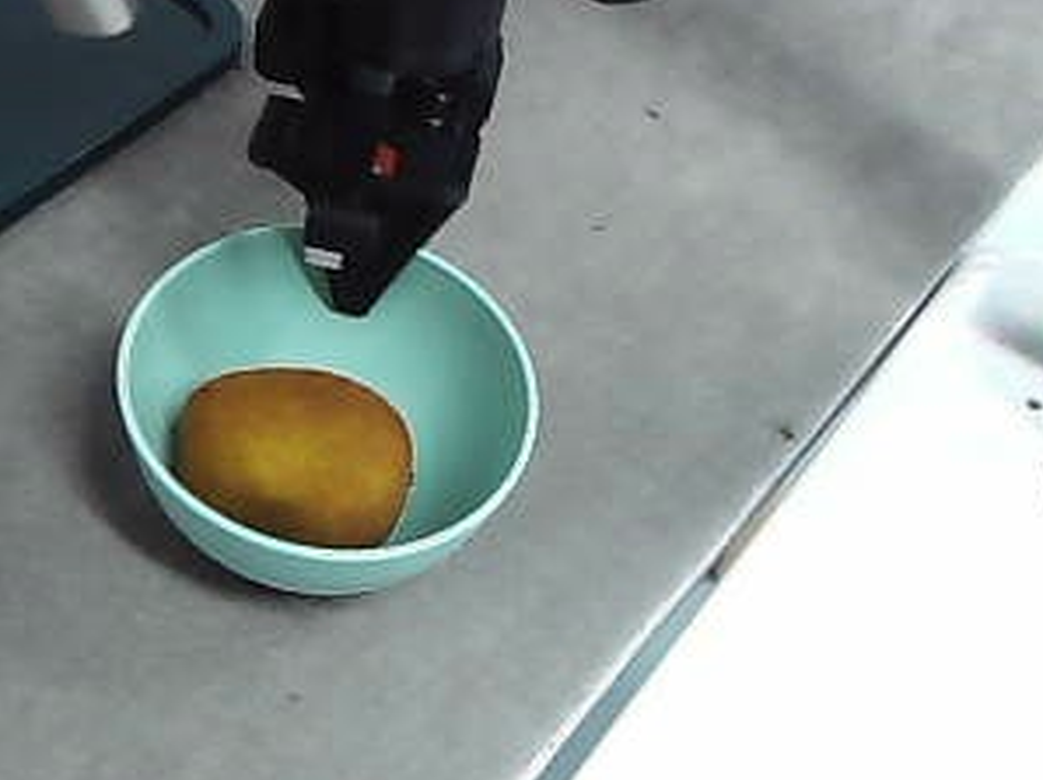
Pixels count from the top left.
1. Which side of the image centre has room free of the brownish fruit at (299, 452), left or right? Format: JSON
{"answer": "right"}
2. Splitting the image down the middle and listing items per half, on which half's list, right or left, does the brownish fruit at (299, 452) appear? Format: JSON
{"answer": "left"}
